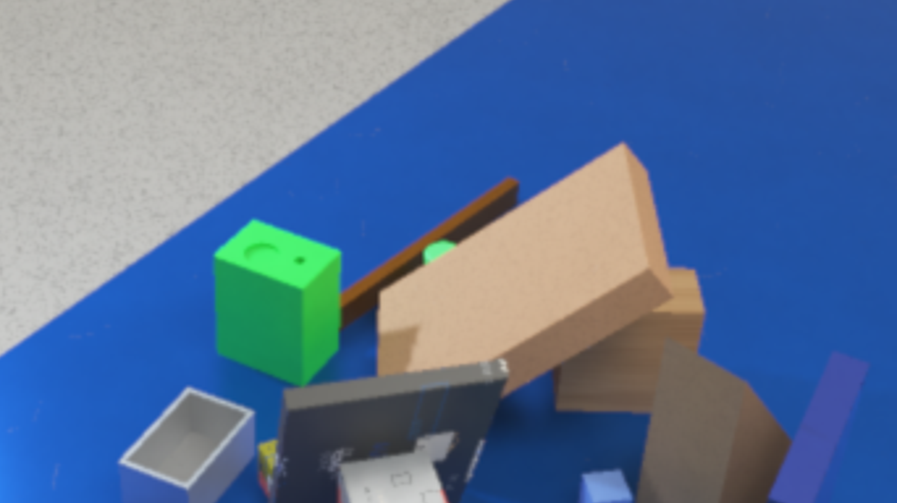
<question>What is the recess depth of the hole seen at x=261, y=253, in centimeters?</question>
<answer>0.3 cm</answer>
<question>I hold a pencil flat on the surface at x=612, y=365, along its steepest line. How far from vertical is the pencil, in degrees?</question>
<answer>0°</answer>
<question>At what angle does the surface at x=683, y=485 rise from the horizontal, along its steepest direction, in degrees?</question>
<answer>90°</answer>
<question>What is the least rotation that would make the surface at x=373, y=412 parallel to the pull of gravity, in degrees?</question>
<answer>21°</answer>
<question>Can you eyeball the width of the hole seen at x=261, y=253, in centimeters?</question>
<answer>2.2 cm</answer>
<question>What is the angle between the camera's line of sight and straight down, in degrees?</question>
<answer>54°</answer>
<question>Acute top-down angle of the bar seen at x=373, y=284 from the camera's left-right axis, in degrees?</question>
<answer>52°</answer>
